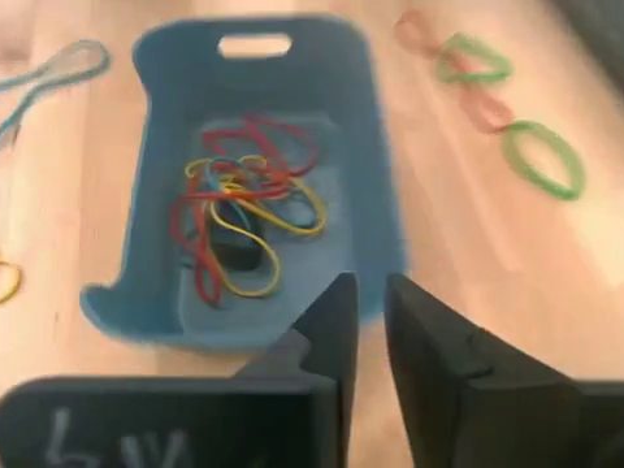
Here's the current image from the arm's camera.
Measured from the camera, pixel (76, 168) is 31.2 cm away.
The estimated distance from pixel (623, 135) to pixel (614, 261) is 11.8 cm.
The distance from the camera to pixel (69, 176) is 30.9 cm.
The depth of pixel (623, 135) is 32.0 cm.
